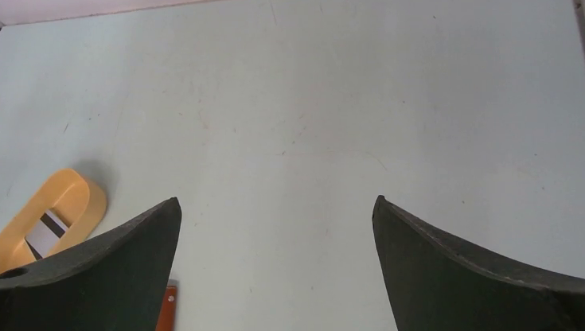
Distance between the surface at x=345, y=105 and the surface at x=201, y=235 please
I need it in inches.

10.4

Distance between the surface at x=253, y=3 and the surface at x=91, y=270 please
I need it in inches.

24.1

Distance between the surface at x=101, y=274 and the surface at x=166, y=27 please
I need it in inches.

25.6

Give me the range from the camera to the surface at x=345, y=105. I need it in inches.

18.9

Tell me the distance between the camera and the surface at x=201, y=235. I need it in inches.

17.9

